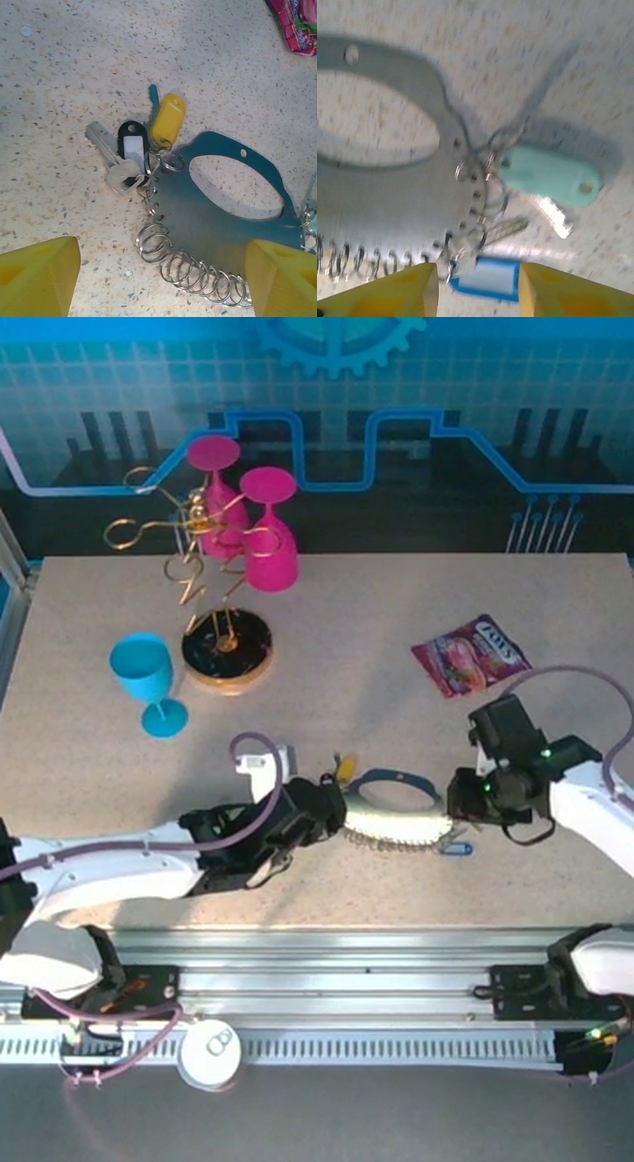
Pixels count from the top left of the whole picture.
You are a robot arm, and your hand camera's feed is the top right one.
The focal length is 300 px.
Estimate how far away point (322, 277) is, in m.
0.19
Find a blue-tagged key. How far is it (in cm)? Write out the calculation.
Position in the image: (491, 279)
Opposite edges: (483, 296), (487, 256)
Apparent span = √((487 - 483)² + (296 - 256)²) = 40 px
Real span ≈ 2.3 cm
Distance = focal length · real span / apparent span = 300 · 2.3 / 40 = 17.2 cm
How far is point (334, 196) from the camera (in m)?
0.18
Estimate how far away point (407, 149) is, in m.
0.16
